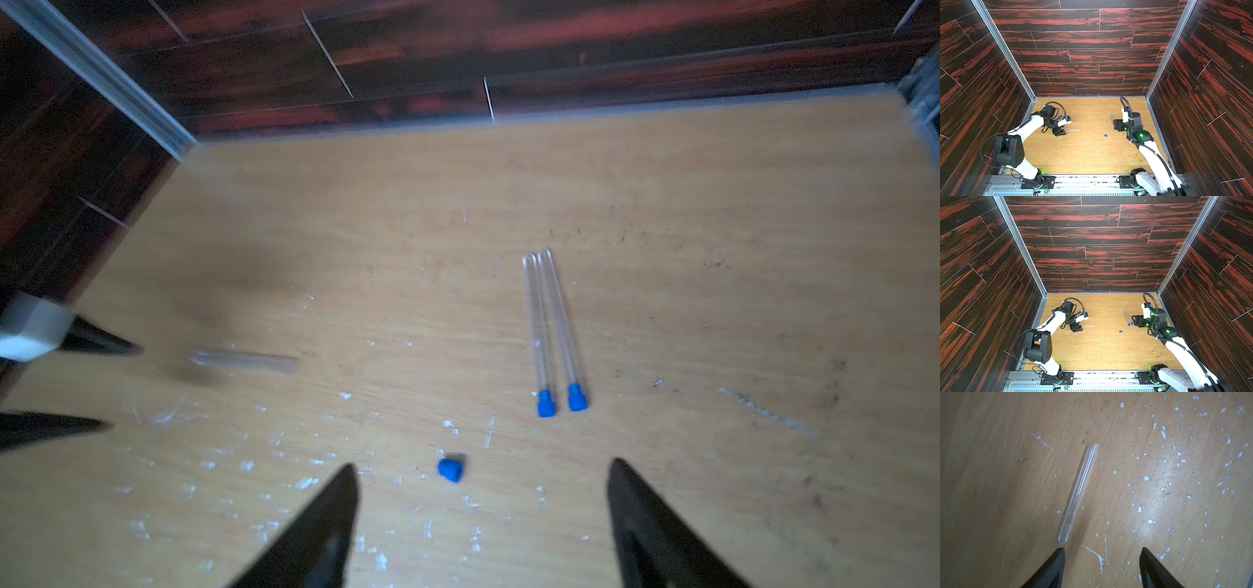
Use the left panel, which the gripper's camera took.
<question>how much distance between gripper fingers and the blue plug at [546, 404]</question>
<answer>~21.6 cm</answer>
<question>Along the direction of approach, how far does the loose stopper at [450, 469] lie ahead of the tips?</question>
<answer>~13.1 cm</answer>
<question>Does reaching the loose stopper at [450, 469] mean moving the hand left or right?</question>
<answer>left</answer>
